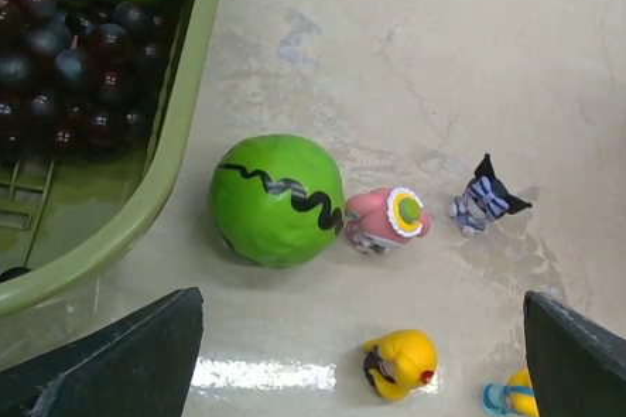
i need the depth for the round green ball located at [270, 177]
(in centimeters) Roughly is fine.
30 centimeters
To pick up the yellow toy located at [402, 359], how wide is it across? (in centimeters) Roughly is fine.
3 centimeters
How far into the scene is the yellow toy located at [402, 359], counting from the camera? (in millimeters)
316 millimeters
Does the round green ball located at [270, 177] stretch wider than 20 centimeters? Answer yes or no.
no
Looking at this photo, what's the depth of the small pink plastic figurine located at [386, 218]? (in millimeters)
350 millimeters
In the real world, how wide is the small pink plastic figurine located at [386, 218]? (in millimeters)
40 millimeters
